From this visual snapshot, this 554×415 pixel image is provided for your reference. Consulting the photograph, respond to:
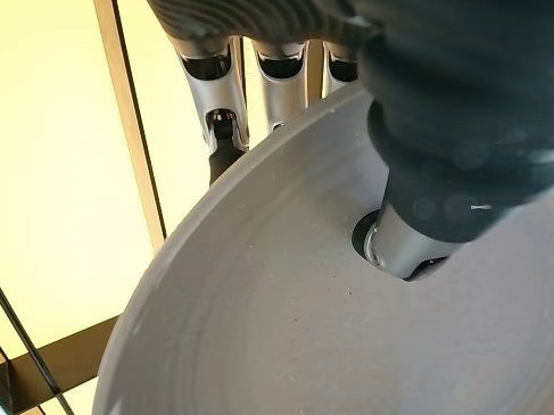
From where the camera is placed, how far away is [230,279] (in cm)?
11.1

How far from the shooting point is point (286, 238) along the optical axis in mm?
113

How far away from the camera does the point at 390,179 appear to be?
0.261ft

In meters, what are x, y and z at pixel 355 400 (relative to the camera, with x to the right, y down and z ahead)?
(0.035, 0.086, 0.154)

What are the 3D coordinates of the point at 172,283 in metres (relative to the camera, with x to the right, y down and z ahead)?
(-0.026, 0.019, 0.093)

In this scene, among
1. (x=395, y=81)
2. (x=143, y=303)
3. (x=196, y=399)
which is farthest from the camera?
(x=196, y=399)

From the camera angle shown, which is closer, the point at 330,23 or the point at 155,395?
the point at 330,23

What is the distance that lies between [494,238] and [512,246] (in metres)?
0.01

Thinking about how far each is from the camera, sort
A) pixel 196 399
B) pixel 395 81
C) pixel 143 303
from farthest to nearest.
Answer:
pixel 196 399, pixel 143 303, pixel 395 81

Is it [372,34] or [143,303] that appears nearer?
[372,34]

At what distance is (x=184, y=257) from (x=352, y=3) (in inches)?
2.58

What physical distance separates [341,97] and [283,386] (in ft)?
0.37

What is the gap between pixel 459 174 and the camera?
64 millimetres

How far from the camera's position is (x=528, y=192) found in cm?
6.2

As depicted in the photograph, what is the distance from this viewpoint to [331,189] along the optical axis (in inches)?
4.13

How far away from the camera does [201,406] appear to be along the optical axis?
126 millimetres

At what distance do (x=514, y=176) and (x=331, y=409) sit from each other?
13.1 centimetres

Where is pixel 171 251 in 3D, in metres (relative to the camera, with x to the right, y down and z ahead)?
(-0.024, 0.010, 0.086)

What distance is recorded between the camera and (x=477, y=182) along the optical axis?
0.207ft

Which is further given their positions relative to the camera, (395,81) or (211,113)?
(211,113)

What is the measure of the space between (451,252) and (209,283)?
0.07 meters

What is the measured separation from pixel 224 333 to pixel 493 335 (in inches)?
5.00

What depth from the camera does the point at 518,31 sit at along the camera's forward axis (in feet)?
0.14
